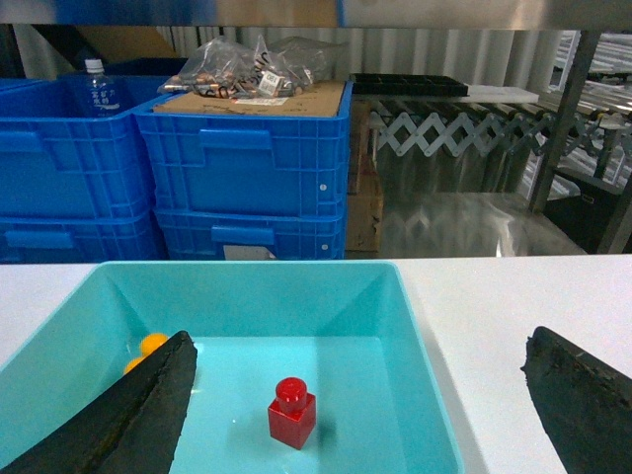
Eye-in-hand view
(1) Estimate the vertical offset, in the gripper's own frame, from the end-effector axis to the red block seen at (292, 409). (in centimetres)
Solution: Down by 20.8 cm.
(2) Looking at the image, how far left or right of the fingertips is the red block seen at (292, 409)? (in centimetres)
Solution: Left by 3.5 cm.
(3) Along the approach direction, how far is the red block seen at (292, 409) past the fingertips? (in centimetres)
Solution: Roughly 13.8 cm.
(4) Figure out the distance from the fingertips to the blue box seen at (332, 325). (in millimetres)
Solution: Roughly 357 mm.
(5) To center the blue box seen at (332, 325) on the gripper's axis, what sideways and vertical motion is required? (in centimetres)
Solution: Left by 0.1 cm / down by 23.4 cm.
